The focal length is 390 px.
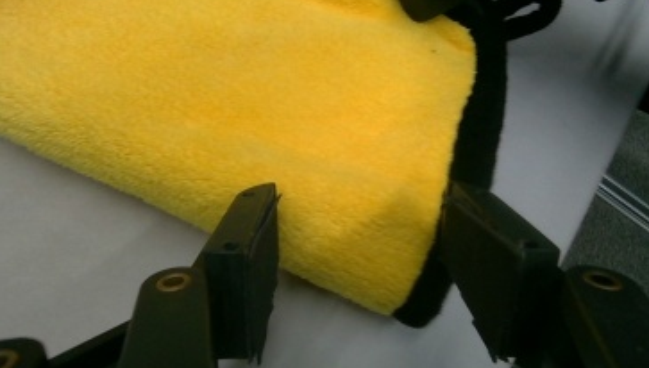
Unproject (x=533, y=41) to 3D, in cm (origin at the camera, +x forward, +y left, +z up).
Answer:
(20.9, -11.2, 7.6)

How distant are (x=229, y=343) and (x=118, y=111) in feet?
0.299

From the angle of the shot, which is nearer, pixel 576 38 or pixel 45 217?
pixel 45 217

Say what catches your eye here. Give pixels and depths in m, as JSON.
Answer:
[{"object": "cloth", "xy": [210, 92], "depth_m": 0.130}]

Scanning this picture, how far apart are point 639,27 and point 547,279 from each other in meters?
0.254

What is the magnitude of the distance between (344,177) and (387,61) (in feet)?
0.210

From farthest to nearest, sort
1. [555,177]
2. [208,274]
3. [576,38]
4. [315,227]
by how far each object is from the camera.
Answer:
1. [576,38]
2. [555,177]
3. [315,227]
4. [208,274]

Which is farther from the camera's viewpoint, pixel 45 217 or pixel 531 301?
pixel 45 217

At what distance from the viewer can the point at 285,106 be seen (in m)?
0.139

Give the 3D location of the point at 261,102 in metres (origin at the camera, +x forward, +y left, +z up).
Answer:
(0.136, 0.022, 0.028)

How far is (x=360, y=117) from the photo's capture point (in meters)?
0.150

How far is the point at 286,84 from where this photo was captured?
0.147m

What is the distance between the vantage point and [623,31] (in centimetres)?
23.3

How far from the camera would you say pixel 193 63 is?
13.5cm

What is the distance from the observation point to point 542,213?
0.508ft

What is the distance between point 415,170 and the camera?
137mm

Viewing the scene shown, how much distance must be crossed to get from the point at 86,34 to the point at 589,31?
0.835ft

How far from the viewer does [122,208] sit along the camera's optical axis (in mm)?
123
